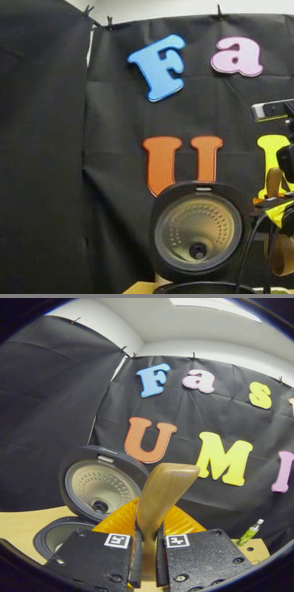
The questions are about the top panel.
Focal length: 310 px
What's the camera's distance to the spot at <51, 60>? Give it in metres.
Depth: 1.123m.
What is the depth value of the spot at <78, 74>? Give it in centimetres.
It's roughly 126.2cm from the lens.
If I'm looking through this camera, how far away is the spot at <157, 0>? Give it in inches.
About 75.9in from the camera.
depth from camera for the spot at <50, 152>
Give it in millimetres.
Its depth is about 1093mm.
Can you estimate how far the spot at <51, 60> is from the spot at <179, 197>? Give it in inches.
Estimated: 34.6in.
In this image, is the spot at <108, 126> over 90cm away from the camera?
yes
